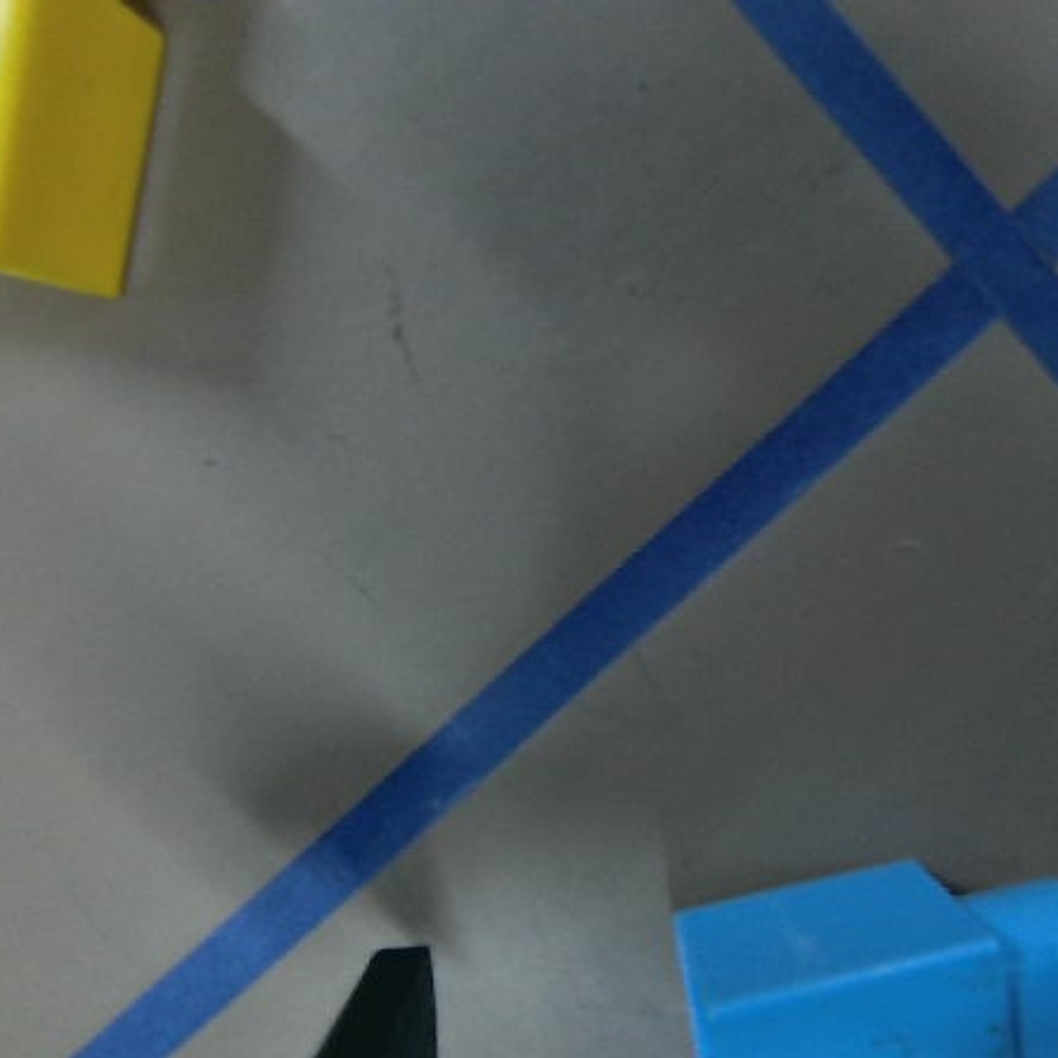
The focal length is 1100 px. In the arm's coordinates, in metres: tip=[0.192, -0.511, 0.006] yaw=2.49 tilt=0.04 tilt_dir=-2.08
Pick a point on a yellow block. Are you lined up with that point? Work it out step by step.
Yellow block: pixel (39, 84)
Going straight down, the gripper lands at: (775, 966)
Gap right in the image ~ -0.086 m
Gap up in the image ~ 0.118 m
Image right, in the arm's axes = (cos(yaw), sin(yaw)) = (cos(2.49), sin(2.49)) = (-0.795, 0.606)
Image up, in the arm's axes = (-sin(yaw), cos(yaw)) = (-0.606, -0.795)
Move = gap right * image right + gap up * image up = -0.086 * (-0.795, 0.606) + 0.118 * (-0.606, -0.795) = (-0.003, -0.146) m
Goal = tip + move = (0.192, -0.511) + (-0.003, -0.146) = (0.189, -0.657) m
Length of the move = sqrt((-0.003)**2 + (-0.146)**2) = 0.146 m
Lined up (within 0.02 m)? 0.146 >= 0.02, so no
